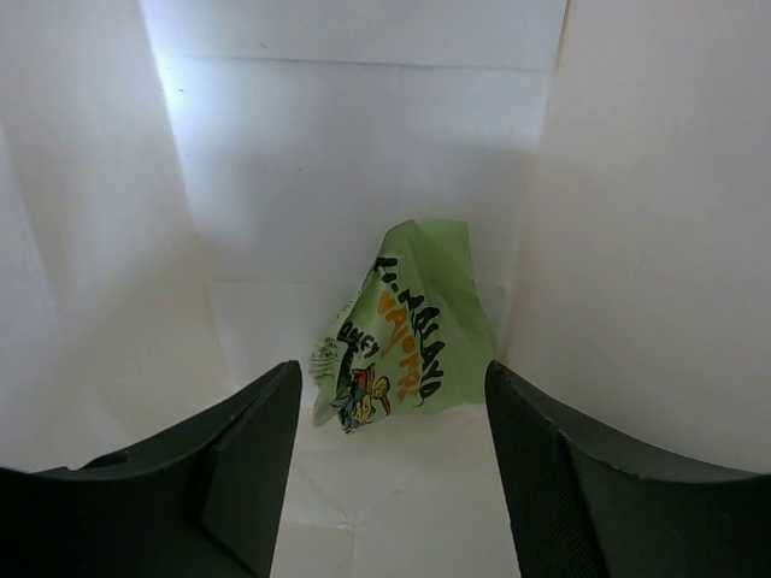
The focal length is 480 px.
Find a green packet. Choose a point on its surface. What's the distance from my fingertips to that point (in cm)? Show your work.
Where the fingertips would meet: pixel (390, 353), depth ≈ 14.9 cm
Green packet: pixel (402, 325), depth ≈ 16.2 cm
Ahead = object depth - fingertip depth = 16.2 - 14.9 = 1.3 cm
Right of the fingertips ≈ 0.4 cm
Down from the fingertips ≈ -0.8 cm
Straight-line distance = sqrt(ahead^2 + right^2 + down^2) = sqrt(1.3^2 + 0.4^2 + (-0.8)^2) = 1.6 cm
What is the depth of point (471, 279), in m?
0.168
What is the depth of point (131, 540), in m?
0.057
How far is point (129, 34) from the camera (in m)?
0.124
